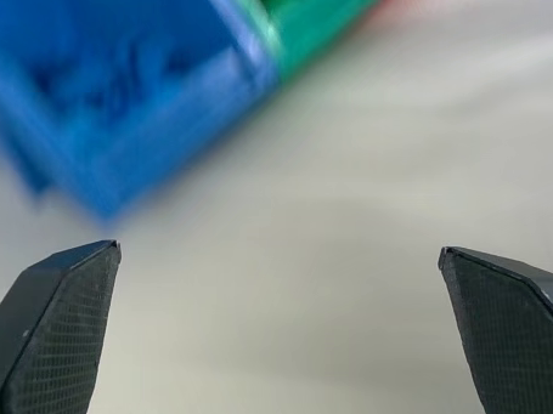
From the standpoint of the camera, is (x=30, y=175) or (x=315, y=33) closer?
(x=30, y=175)

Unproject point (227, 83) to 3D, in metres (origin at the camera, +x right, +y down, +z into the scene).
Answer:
(-0.024, -0.060, 0.233)

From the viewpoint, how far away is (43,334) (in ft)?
0.204

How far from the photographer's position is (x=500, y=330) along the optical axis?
8.1 cm

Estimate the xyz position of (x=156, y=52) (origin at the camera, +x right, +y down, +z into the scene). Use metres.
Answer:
(-0.066, -0.085, 0.264)

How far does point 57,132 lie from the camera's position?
0.187 meters

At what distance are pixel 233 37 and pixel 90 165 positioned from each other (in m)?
0.101

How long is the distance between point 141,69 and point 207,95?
0.193ft

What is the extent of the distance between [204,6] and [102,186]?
0.361 ft

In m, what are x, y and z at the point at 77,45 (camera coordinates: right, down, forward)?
(-0.124, -0.101, 0.294)

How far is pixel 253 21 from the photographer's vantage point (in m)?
0.245

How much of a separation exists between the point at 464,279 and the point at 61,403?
2.96 inches

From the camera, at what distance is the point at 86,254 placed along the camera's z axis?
8.5 cm

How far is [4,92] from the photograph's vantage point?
7.39 inches

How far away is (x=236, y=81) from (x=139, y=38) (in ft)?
0.262

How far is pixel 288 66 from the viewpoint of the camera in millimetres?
267

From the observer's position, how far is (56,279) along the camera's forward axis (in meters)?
0.070

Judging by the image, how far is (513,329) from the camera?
77 millimetres

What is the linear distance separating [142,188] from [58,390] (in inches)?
5.66
